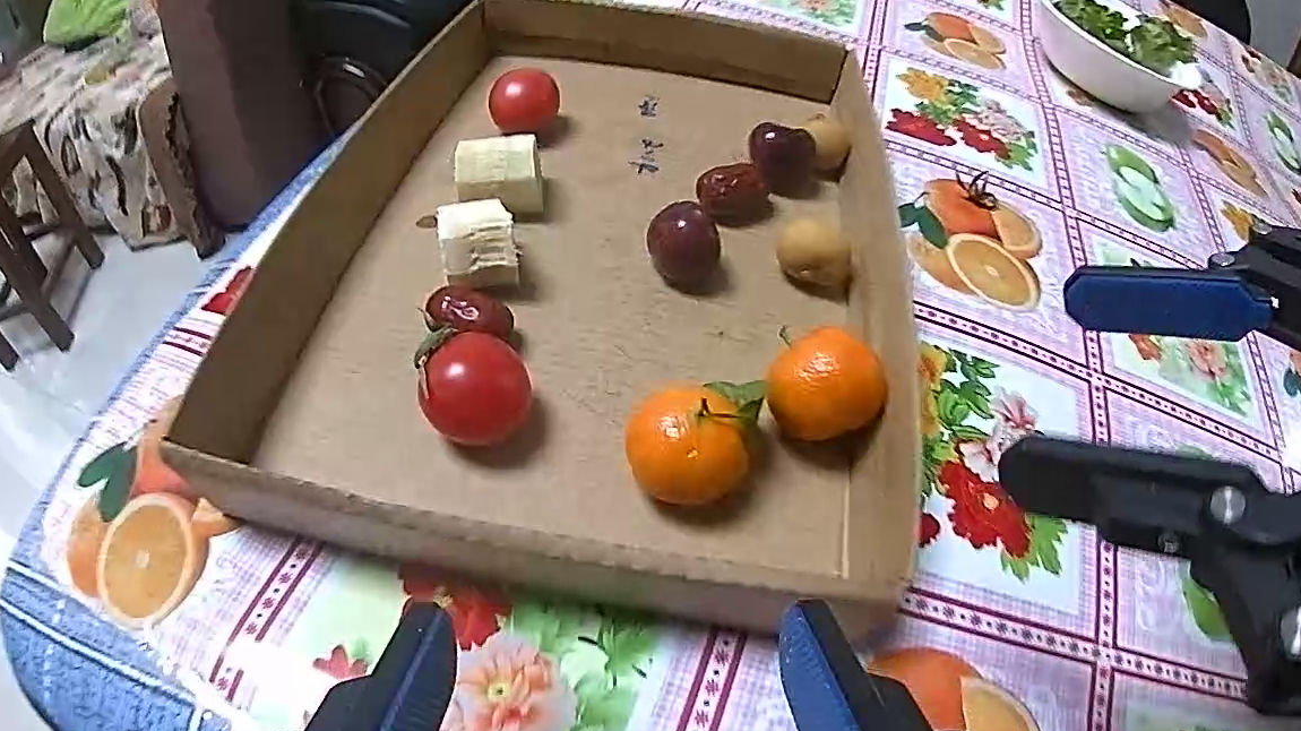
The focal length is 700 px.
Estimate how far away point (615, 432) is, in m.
0.217
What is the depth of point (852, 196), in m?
0.276
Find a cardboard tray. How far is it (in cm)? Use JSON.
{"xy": [301, 424], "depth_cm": 21.7}
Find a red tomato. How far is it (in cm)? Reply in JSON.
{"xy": [471, 384], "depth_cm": 19.2}
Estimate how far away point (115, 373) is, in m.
1.243
